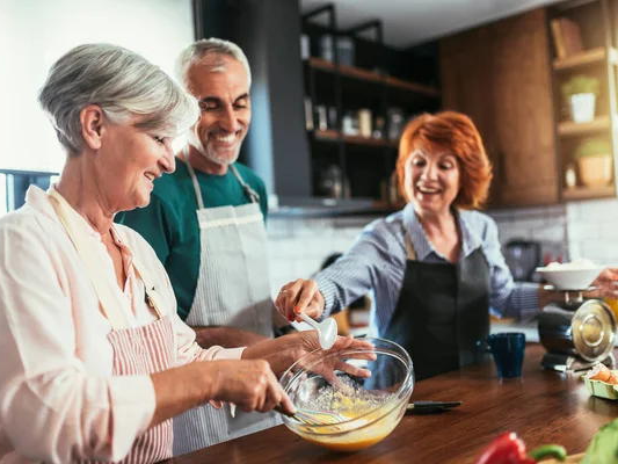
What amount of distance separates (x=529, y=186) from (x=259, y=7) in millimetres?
2139

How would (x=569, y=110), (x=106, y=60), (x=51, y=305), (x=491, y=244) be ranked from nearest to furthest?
1. (x=51, y=305)
2. (x=106, y=60)
3. (x=491, y=244)
4. (x=569, y=110)

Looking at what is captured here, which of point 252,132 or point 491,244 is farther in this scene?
point 252,132

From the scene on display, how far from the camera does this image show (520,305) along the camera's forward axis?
2444 mm

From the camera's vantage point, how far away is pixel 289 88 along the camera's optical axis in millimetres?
3483

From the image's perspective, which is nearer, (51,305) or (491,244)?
(51,305)

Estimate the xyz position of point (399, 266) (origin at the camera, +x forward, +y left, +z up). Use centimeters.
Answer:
(232, -33, -13)

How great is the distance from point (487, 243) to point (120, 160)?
1.66 meters

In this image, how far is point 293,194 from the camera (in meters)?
3.46

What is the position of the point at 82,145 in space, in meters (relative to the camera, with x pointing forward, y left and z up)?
(1.24, 0.45, 0.17)

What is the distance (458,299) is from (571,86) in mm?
2433

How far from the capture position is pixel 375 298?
2350mm

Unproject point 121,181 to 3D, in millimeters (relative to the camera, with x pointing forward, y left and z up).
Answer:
(1260, 378, 102)

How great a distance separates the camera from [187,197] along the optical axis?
1951 millimetres

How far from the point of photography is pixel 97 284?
122 centimetres

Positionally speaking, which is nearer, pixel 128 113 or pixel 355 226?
pixel 128 113

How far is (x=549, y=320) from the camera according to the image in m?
1.94

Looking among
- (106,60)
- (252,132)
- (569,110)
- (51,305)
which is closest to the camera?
(51,305)

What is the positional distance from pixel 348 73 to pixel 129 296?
307 cm

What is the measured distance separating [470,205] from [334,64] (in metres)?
1.80

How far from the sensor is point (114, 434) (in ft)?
3.18

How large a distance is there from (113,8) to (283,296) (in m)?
1.99

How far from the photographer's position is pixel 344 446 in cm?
119
